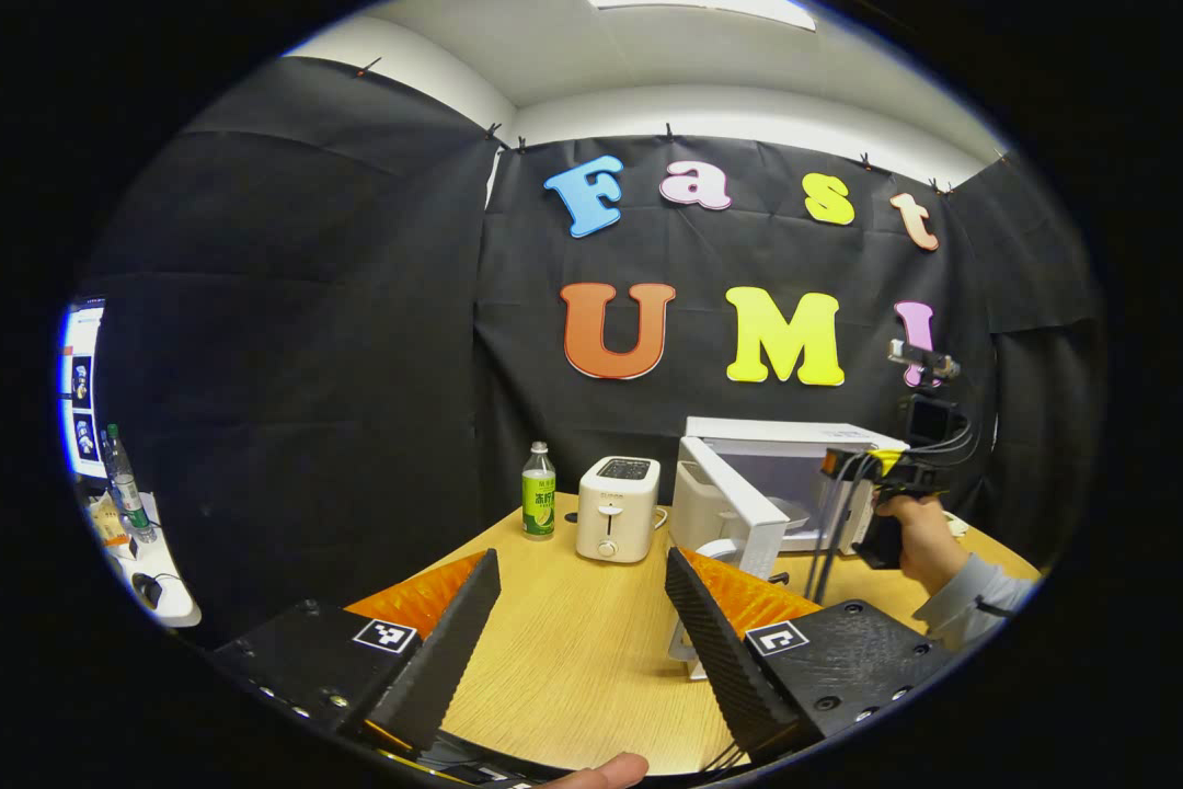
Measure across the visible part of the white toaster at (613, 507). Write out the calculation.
Physical size ≈ 11.6 cm
Edge pixels: (578, 504), (653, 512)
Apparent size = √((653 − 578)² + (512 − 504)²) = 75 px
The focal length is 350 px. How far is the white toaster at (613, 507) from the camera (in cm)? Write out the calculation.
Distance = focal length × physical size / apparent size = 350 × 11.6 / 75 = 54.1 cm
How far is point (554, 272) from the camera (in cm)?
92.1
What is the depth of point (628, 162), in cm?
87.7
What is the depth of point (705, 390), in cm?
86.2
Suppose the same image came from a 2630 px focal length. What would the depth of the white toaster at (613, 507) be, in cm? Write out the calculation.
Distance = focal length × physical size / apparent size = 2630 × 11.6 / 75 = 406.8 cm
